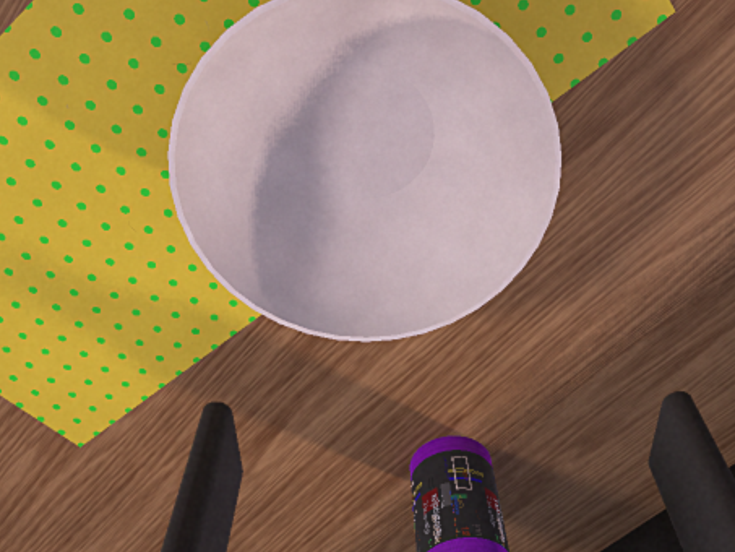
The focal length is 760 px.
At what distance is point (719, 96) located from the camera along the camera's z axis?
0.432 m

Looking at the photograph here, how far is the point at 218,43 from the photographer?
34.4 centimetres

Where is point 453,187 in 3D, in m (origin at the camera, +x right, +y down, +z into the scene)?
(0.050, -0.051, 0.447)

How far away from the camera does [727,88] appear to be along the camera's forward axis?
16.89 inches

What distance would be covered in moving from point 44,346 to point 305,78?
0.853 ft

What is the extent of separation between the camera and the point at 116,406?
0.549 m

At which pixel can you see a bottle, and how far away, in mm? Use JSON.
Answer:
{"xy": [461, 544], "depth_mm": 488}

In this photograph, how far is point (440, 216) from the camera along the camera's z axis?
1.486ft

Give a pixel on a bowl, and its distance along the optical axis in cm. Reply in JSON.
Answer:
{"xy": [364, 159], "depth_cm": 44.5}

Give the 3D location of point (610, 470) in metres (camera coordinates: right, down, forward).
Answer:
(0.196, 0.156, 0.596)

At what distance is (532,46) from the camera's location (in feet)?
1.361

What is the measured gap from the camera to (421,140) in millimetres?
439

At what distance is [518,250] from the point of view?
412mm

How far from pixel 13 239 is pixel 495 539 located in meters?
0.361

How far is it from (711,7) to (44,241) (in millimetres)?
403
